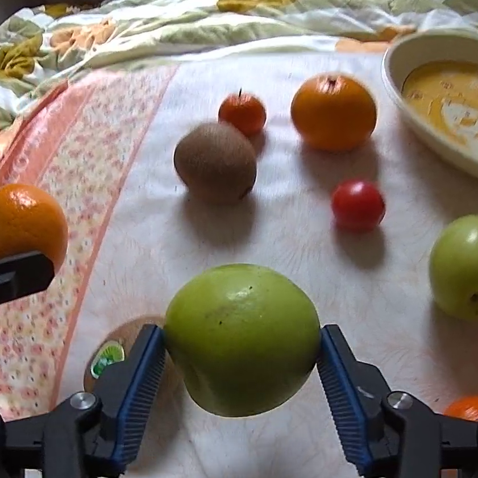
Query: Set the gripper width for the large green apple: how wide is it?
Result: Roughly 0.048 meters.
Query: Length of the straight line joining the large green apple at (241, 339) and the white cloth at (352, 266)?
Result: Around 0.117 meters, point to point.
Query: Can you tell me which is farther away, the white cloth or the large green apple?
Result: The white cloth lies farther out.
